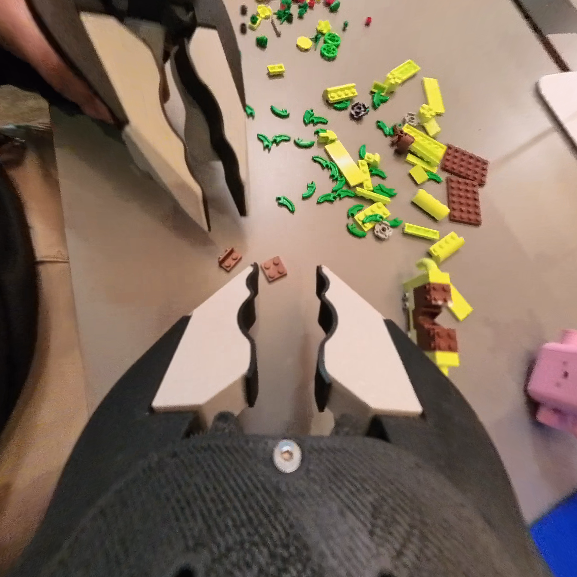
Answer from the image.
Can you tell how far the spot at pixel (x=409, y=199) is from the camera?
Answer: ~9.0 inches.
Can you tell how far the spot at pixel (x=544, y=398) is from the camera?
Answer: ~7.1 inches.
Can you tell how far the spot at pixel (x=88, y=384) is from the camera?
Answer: ~6.1 inches.
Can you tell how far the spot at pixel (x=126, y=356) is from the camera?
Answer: ~6.4 inches.
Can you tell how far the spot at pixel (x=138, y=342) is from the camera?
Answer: ~6.5 inches.
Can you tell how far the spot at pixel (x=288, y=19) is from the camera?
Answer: ~10.4 inches.
